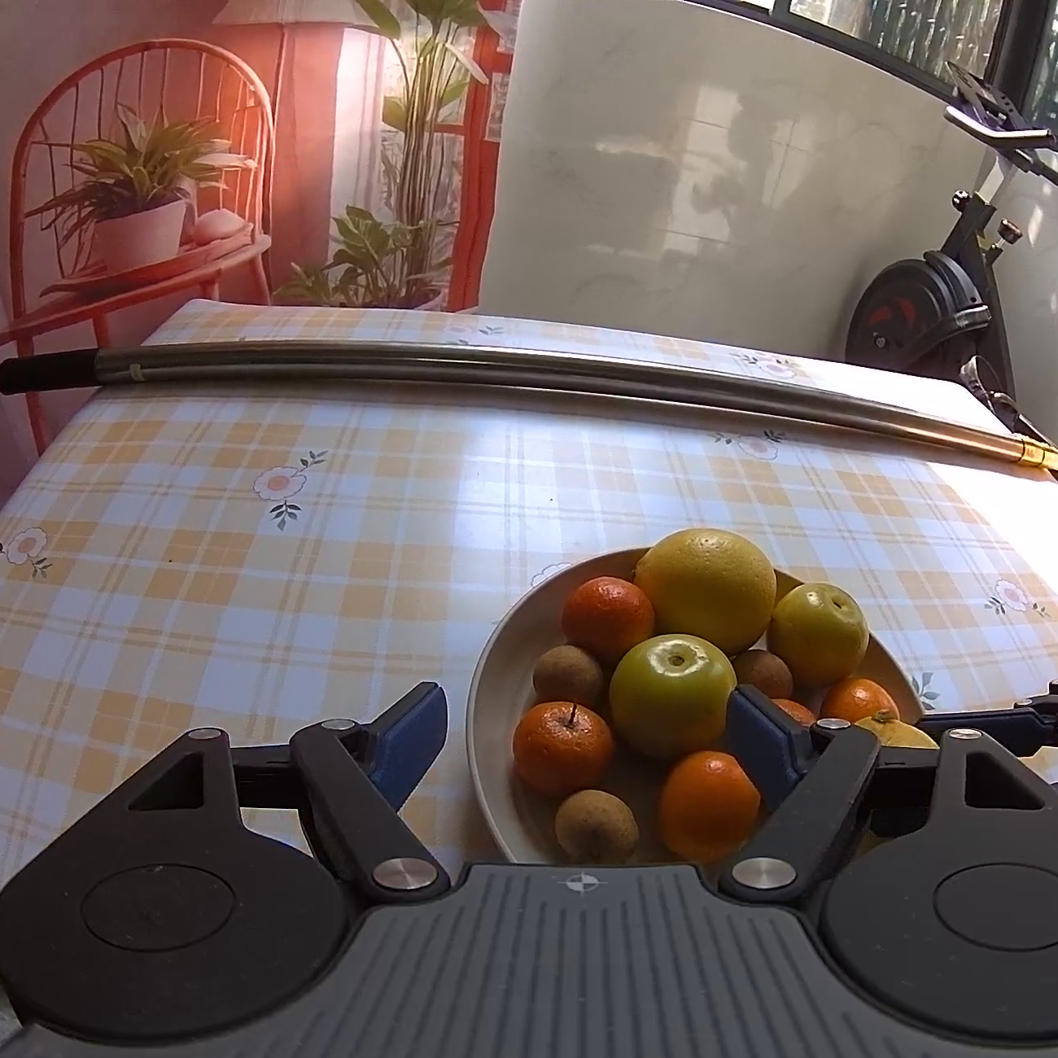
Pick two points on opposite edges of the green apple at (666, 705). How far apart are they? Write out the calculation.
Real size ≈ 4.6 cm
Endpoints: (653, 756), (686, 634)
Size in the image = √((686 - 653)² + (756 - 634)²) = 126 px
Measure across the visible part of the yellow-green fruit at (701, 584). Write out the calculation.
Real size ≈ 6.1 cm
Endpoints: (637, 564), (772, 607)
Size in the image = √((772 - 637)² + (607 - 564)²) = 142 px
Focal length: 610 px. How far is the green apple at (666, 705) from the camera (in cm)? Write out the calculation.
Depth = focal length · real size / size in the image = 610 · 4.6 / 126 = 22.3 cm
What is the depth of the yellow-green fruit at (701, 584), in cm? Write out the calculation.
Depth = focal length · real size / size in the image = 610 · 6.1 / 142 = 26.2 cm
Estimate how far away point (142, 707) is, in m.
0.201
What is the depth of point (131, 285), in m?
0.619
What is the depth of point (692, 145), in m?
1.204
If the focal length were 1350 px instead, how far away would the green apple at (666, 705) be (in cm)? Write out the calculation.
Depth = focal length · real size / size in the image = 1350 · 4.6 / 126 = 49.3 cm
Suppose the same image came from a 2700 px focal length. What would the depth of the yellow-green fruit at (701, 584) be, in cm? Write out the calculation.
Depth = focal length · real size / size in the image = 2700 · 6.1 / 142 = 116.0 cm
